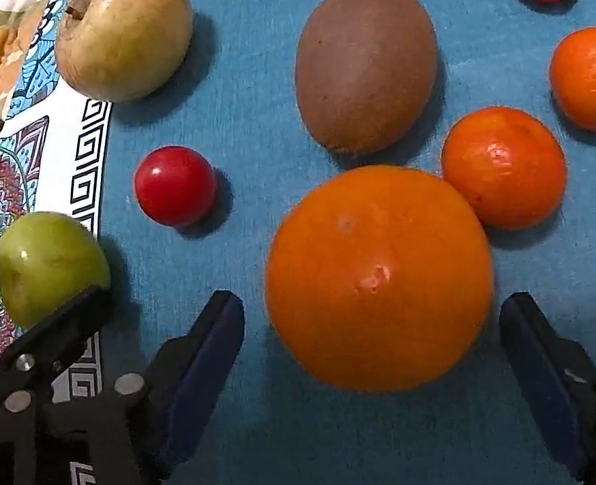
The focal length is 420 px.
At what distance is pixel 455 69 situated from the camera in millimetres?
139

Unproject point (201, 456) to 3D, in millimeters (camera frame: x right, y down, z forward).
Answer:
(-40, 83, 145)

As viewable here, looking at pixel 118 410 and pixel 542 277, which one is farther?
pixel 542 277

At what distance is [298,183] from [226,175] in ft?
0.106

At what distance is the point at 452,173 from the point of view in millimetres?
106

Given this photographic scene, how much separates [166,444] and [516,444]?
101 mm

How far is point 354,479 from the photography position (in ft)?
0.405

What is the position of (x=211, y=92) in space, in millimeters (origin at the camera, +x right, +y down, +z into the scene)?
(-41, -67, 180)

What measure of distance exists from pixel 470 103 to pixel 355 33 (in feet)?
0.164

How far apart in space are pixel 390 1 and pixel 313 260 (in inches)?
3.57

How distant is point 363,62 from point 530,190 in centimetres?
6.2

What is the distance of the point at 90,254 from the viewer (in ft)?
0.502

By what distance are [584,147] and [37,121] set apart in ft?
1.005

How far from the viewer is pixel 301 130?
0.158 metres

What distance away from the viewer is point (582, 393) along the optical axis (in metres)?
0.064

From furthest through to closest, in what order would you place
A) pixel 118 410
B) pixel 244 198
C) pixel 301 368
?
pixel 244 198 → pixel 301 368 → pixel 118 410

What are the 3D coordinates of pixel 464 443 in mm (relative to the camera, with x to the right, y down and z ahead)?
(49, 65, 113)

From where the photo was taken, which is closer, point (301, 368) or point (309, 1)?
point (301, 368)

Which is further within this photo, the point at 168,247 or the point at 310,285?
the point at 168,247

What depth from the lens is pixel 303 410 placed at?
13.5cm

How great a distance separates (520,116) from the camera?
101 millimetres

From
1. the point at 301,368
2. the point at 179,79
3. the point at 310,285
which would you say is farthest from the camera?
the point at 179,79

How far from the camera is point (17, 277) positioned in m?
0.138
